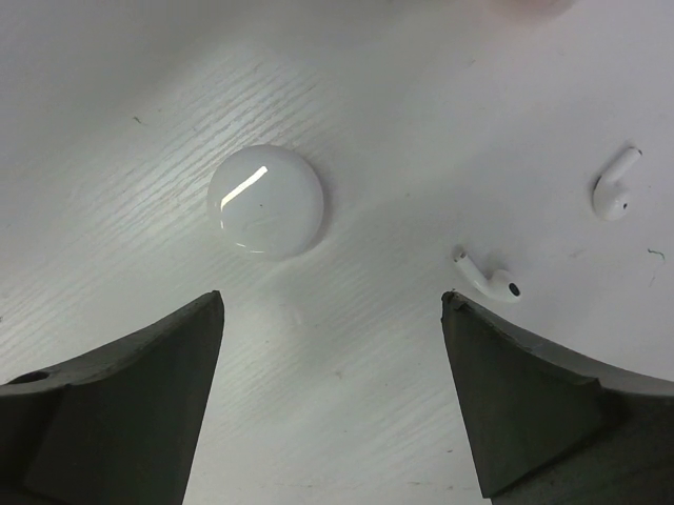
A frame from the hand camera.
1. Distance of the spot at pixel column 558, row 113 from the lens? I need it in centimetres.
17.9 cm
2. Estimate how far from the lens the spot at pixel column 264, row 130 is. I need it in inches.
7.2 in
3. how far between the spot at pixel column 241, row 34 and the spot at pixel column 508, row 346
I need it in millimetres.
162 mm
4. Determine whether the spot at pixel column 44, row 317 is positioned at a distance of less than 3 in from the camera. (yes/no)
no
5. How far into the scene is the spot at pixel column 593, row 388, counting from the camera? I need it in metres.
0.065 m
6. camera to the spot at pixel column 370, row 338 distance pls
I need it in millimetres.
197 mm
